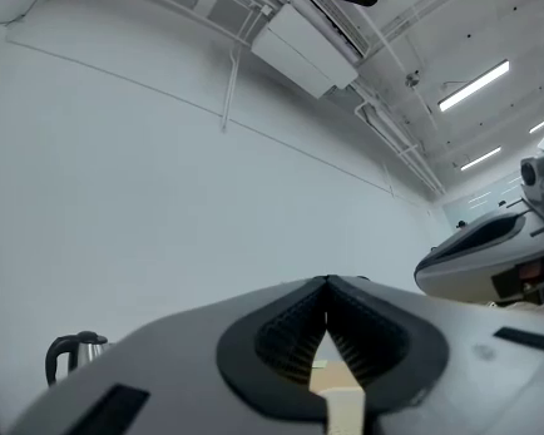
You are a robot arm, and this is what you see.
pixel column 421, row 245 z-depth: 2.488 m
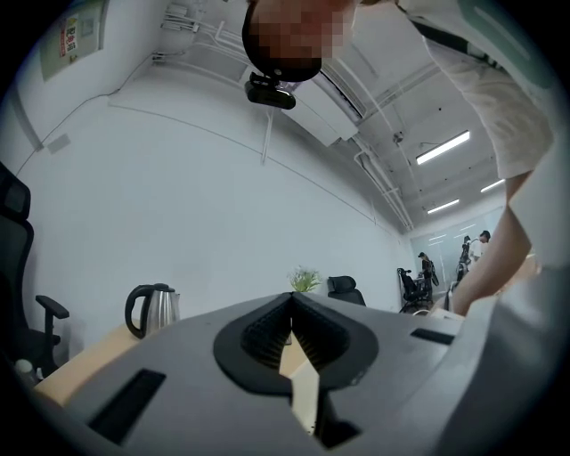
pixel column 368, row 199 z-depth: 2.626 m
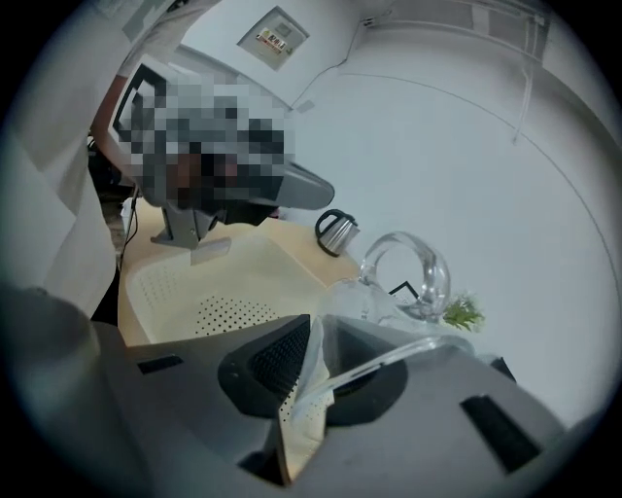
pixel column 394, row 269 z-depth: 0.767 m
